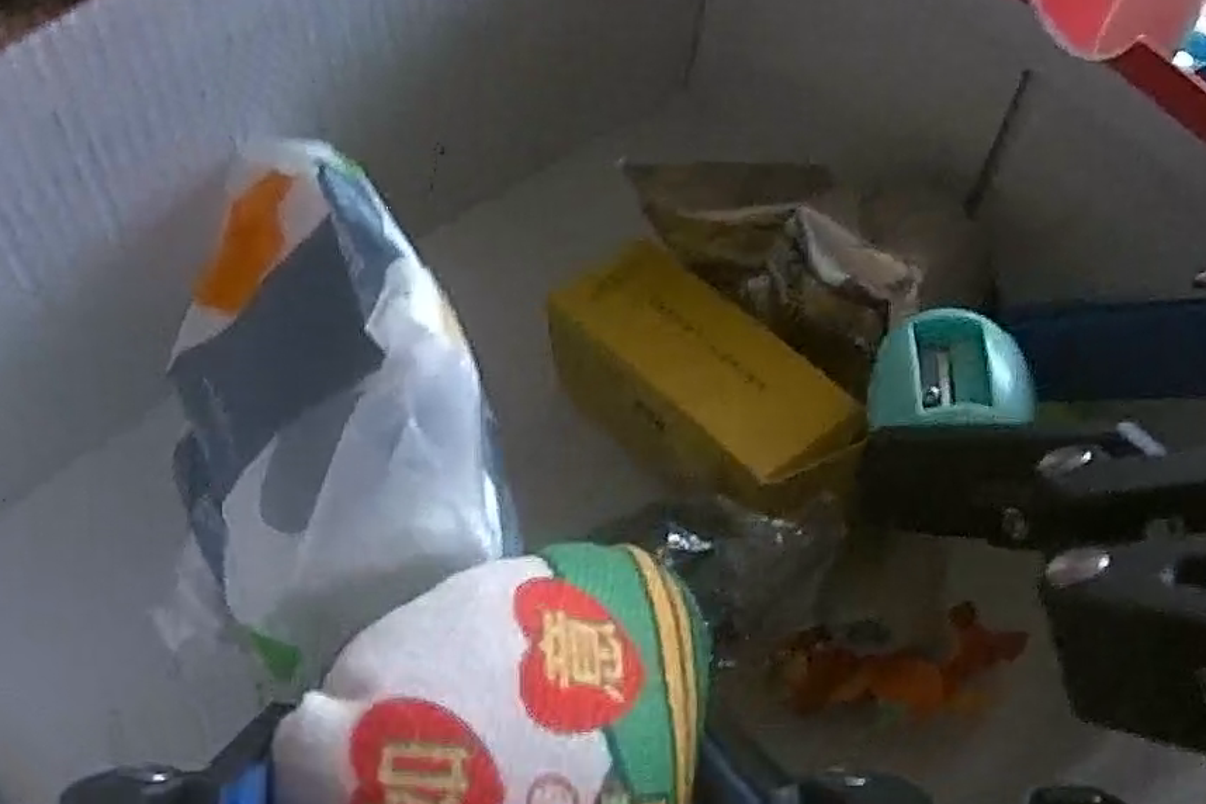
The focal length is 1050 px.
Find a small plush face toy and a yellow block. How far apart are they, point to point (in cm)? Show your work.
Small plush face toy: at (491, 766), depth ≈ 11.8 cm
Yellow block: at (678, 373), depth ≈ 21.4 cm
Offset in the image plane ≈ 6.7 cm
Depth offset = 21.4 - 11.8 = 9.6 cm
Straight-line distance = √(offset in the image plane² + depth offset²) = √(6.7² + 9.6²) = 11.7 cm
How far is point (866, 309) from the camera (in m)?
0.21
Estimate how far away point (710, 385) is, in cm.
21.1
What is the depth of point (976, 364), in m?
0.17
